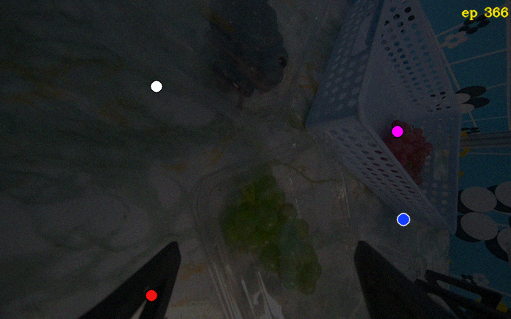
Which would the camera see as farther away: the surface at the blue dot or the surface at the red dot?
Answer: The surface at the blue dot
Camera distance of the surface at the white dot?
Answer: Roughly 14.6 cm
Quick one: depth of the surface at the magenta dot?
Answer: Roughly 33.4 cm
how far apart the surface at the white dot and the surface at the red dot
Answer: Roughly 13.3 cm
